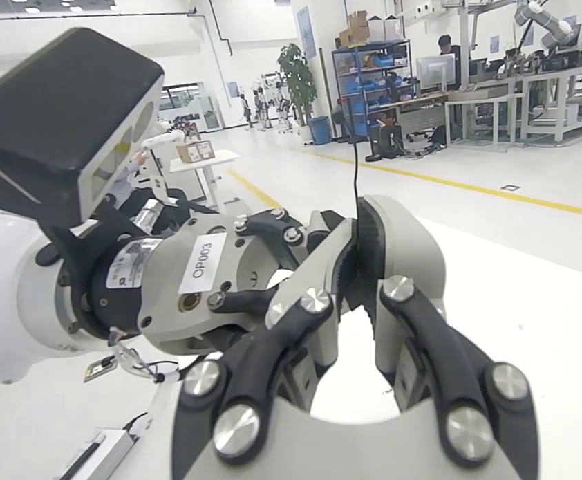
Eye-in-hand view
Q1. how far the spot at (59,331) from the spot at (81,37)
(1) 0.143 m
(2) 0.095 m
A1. 1

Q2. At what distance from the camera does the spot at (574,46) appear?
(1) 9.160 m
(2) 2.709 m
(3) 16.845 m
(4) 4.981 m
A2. 2

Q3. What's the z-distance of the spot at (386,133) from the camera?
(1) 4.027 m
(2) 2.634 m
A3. 1

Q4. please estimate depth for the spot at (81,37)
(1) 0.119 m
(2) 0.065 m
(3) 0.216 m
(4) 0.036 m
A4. 1

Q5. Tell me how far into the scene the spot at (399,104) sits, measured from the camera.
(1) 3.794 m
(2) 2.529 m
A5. 1

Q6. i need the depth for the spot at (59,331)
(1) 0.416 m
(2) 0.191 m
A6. 2

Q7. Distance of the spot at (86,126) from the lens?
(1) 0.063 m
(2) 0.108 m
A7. 2

